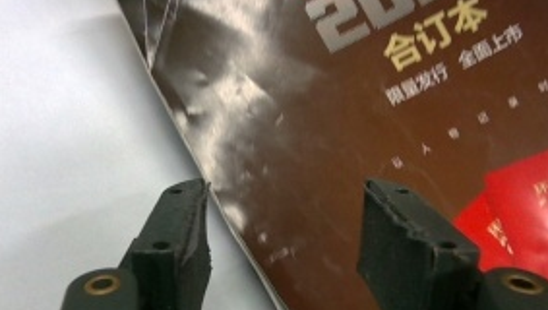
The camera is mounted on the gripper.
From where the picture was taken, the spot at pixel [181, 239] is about 7.1 centimeters away.
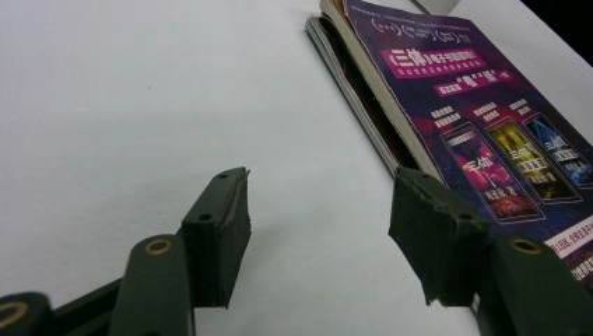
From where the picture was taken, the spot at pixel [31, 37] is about 14.6 centimeters away.
